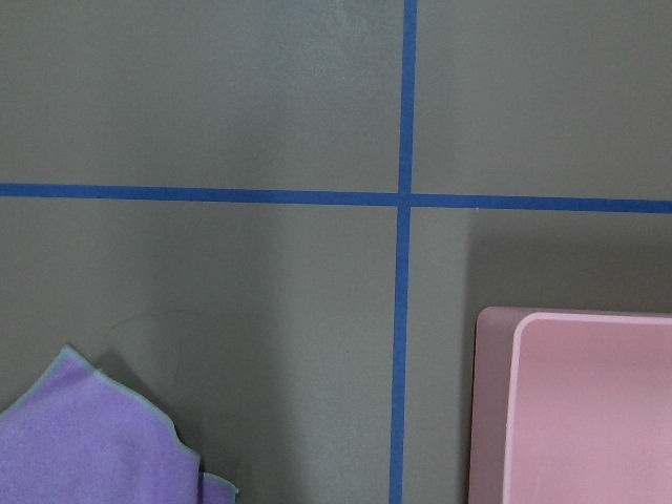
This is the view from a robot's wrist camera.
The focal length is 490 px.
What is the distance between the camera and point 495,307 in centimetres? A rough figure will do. ~36 cm
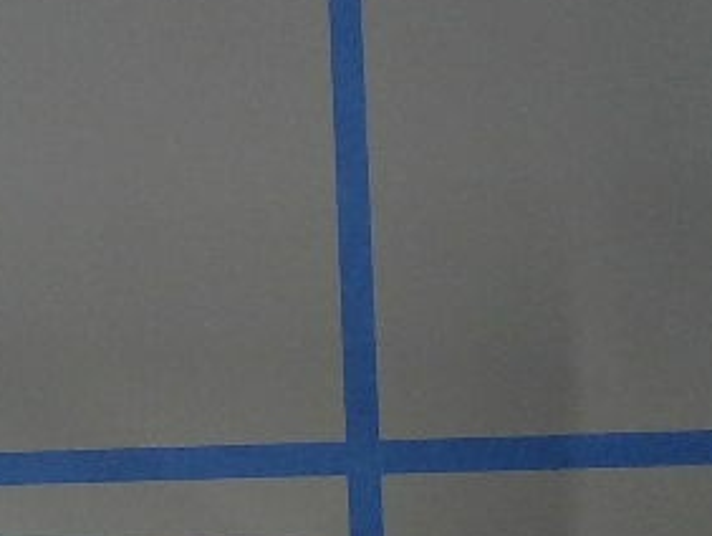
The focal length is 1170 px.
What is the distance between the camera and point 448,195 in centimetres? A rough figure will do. ~36 cm
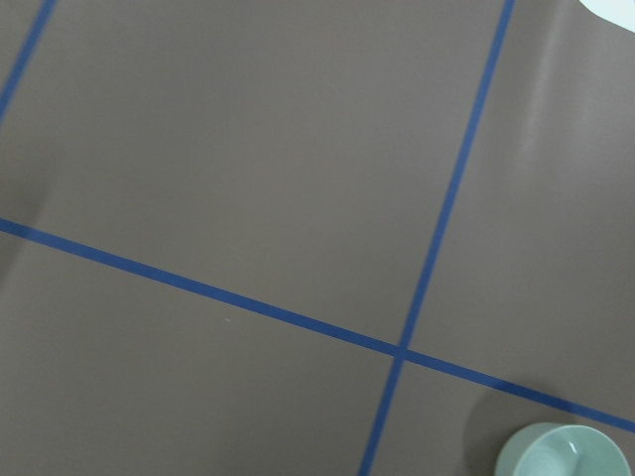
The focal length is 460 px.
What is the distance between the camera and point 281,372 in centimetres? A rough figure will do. ~41 cm
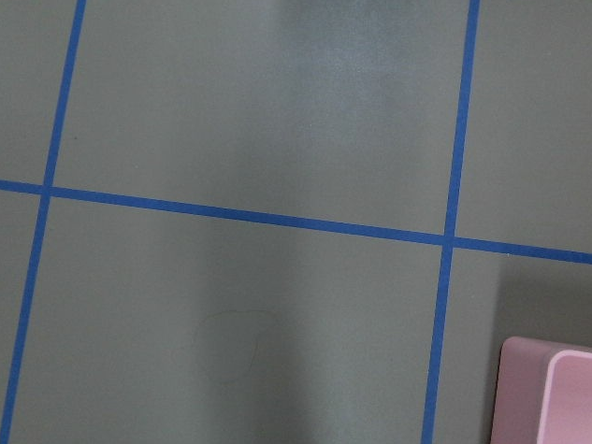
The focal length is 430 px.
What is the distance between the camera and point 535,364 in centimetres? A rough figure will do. ~32 cm
